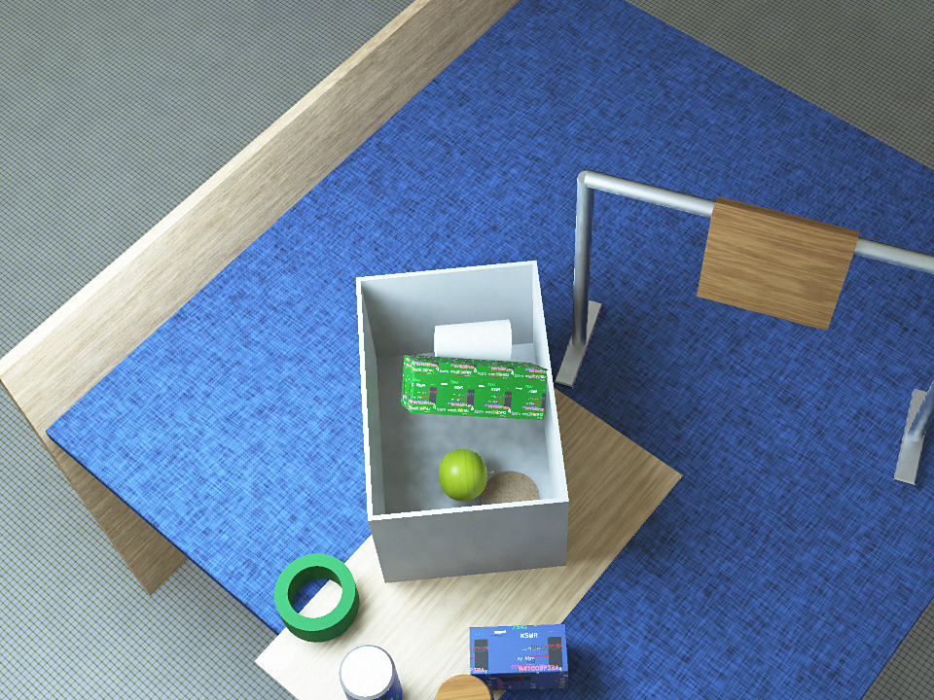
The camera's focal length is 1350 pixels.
the cup @ (475, 340) depth value ... 191 centimeters.
the can @ (370, 675) camera depth ... 174 centimeters.
range the spot at pixel (66, 91) to the box @ (473, 387) ... 198 centimeters.
